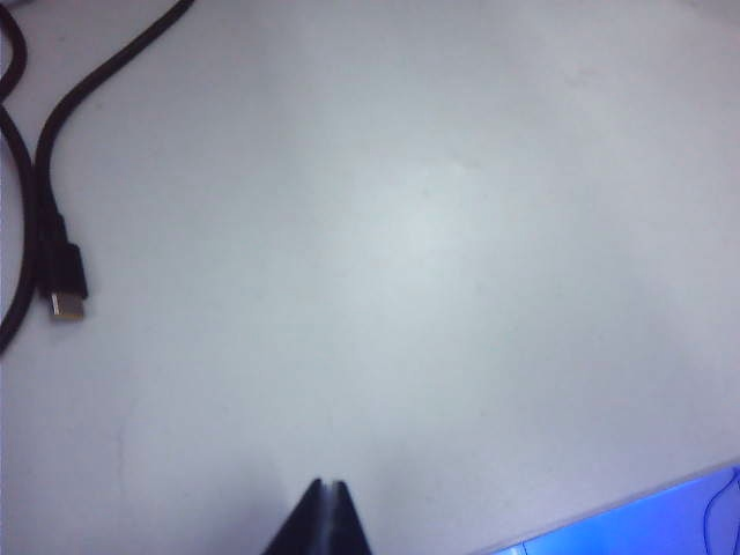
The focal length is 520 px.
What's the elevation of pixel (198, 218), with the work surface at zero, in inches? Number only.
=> 0.0
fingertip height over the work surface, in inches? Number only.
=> 1.4
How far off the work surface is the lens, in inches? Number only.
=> 5.5
